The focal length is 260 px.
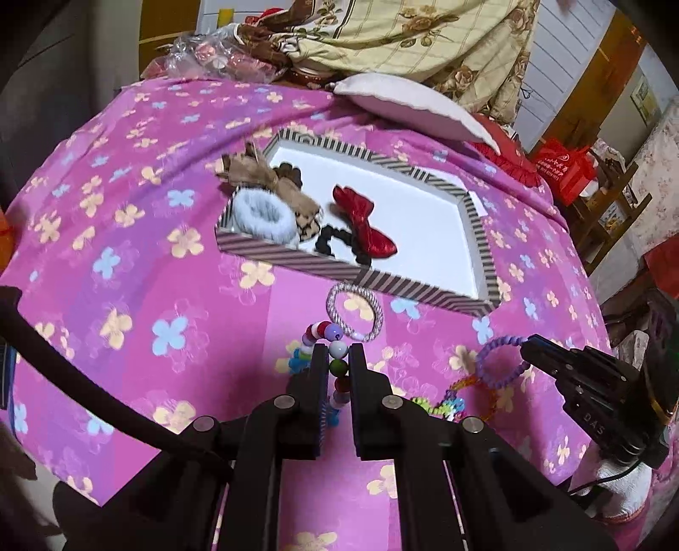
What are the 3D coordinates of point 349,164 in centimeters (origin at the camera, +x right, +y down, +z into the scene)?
(1.6, -19.3, 38.9)

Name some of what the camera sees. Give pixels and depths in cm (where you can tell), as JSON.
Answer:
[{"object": "fluffy white scrunchie", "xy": [265, 216], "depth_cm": 24.3}, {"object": "tan fabric bow", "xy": [272, 182], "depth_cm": 26.7}, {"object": "dark brown scrunchie", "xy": [291, 174]}, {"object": "striped woven ring-shaped hair tie", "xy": [355, 312]}, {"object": "pale cushion", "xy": [408, 104], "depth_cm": 43.6}, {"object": "pink cloth", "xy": [127, 237], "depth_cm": 22.7}]

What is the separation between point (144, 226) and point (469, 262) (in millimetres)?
438

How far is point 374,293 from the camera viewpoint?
0.281m

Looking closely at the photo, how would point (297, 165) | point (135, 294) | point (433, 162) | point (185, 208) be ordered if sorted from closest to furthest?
point (135, 294)
point (185, 208)
point (297, 165)
point (433, 162)

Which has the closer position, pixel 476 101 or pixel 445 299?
pixel 445 299

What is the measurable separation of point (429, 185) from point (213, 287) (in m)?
0.364

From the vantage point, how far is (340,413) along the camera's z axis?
207 mm

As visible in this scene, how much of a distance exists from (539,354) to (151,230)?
1.345 ft

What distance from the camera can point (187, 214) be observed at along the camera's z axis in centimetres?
26.1

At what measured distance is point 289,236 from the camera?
9.43 inches

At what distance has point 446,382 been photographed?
0.247 meters

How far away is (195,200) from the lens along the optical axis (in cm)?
28.0

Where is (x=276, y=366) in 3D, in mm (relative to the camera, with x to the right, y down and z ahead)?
(-55, 71, 214)

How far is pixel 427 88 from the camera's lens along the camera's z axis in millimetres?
480

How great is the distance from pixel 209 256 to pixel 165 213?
0.316ft

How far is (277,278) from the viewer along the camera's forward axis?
0.258 metres

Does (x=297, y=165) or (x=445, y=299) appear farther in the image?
(x=297, y=165)
